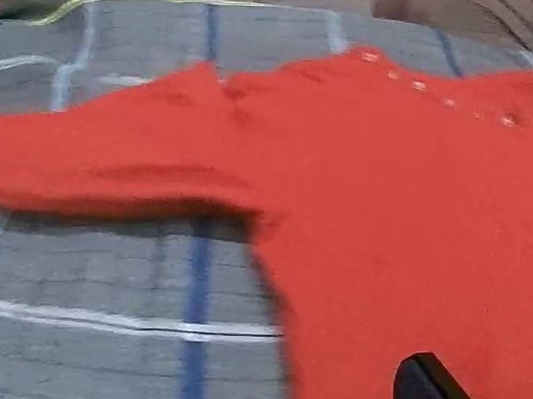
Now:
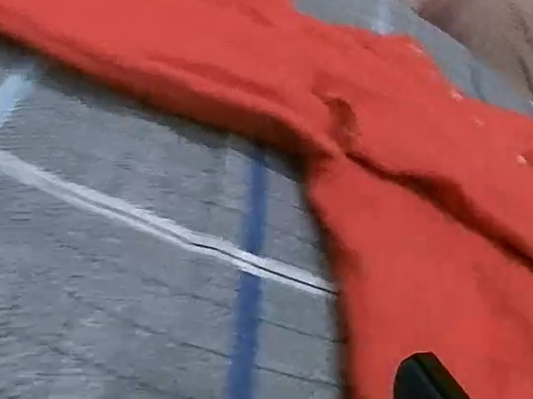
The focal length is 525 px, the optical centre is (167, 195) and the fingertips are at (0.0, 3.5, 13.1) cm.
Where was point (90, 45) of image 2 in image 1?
[40, 183]
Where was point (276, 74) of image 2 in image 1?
[204, 149]
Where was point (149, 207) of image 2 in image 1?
[101, 309]
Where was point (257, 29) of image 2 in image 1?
[183, 111]
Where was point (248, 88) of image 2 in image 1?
[179, 172]
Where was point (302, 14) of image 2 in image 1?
[229, 76]
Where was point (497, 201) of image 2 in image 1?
[470, 182]
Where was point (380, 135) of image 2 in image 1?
[321, 167]
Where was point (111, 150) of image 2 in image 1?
[67, 269]
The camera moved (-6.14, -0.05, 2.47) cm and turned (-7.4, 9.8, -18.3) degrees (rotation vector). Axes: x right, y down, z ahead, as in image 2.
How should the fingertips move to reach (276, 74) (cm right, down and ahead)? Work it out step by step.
In image 1: (204, 149)
Lens distortion: small
Corrected for the turn = (204, 149) rotated by (7.4, -9.8, 18.3) degrees = (139, 80)
Parallax in x = 139 - 276 = -137 px
Pixels from centre = 139 - 167 = -28 px
Depth = (focal length · move right - pixels from centre · move ahead) / parallax = (525 · (-6.14) - (-28) · 2.47) / (-137) = (-3223.5 - (-69.16)) / (-137) = -3154.34 / (-137) = 23.0 cm
Right of the camera ≈ 4.9 cm
Down from the camera ≈ -5.5 cm
From the fingertips = (right, down, depth) - fingertips = (4.9, -5.5, 23.0) - (0.0, 3.5, 13.1) = (4.9, -9.0, 9.9) cm
Is that point where the fingertips would close? no
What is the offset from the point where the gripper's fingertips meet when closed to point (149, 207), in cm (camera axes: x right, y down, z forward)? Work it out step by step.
In image 1: (101, 309)
Lens distortion: small
Corrected for the turn = (101, 309) rotated by (7.4, -9.8, 18.3) degrees = (-13, 202)
Parallax in x = -13 - 149 = -162 px
Pixels from centre = -13 - 167 = -180 px
Depth = (focal length · move right - pixels from centre · move ahead) / parallax = (525 · (-6.14) - (-180) · 2.47) / (-162) = (-3223.5 - (-444.6)) / (-162) = -2778.9 / (-162) = 17.2 cm
Right of the camera = (x - centre x) · depth / focal length = (149 - 167) · 17.2 / 525 = -0.6 cm
Down from the camera = (y - centre y) · depth / focal length = (207 - 195) · 17.2 / 525 = 0.4 cm
From the fingertips = (right, down, depth) - fingertips = (-0.6, 0.4, 17.2) - (0.0, 3.5, 13.1) = (-0.6, -3.1, 4.1) cm
Is that point where the fingertips would close? no
